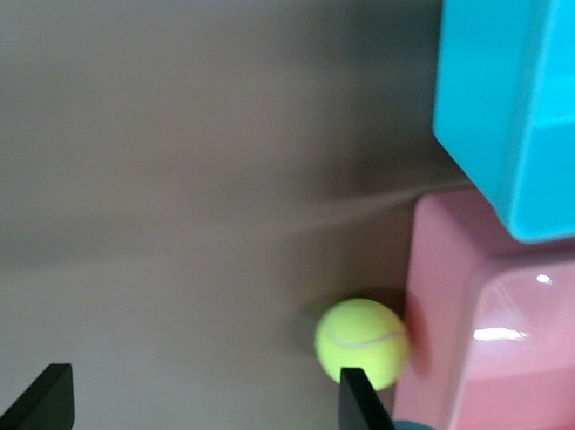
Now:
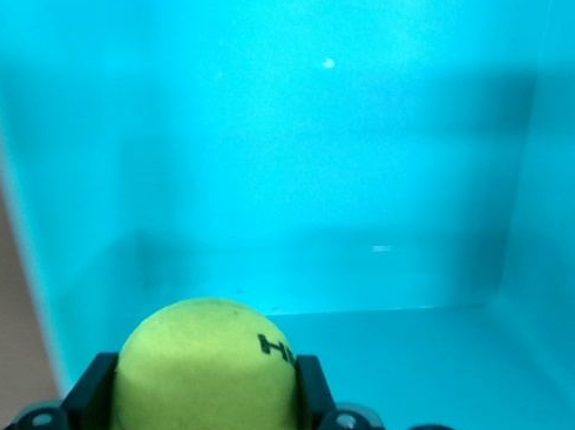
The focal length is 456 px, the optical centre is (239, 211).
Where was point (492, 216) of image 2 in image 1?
out of view
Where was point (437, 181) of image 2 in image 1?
out of view
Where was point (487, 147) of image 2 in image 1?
out of view
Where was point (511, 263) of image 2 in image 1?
out of view
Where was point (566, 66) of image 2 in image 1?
out of view
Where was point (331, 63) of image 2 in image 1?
out of view
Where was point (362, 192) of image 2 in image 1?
out of view
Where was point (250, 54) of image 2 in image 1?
out of view
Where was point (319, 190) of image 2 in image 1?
out of view
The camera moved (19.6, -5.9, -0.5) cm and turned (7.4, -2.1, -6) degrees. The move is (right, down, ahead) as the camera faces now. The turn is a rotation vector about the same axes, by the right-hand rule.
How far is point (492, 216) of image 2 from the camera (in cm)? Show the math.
Same point in image 1: out of view, so can't triangulate
Estimated depth: about 26.6 cm
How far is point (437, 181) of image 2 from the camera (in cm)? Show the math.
Same point in image 1: out of view, so can't triangulate
Estimated depth: about 26.0 cm
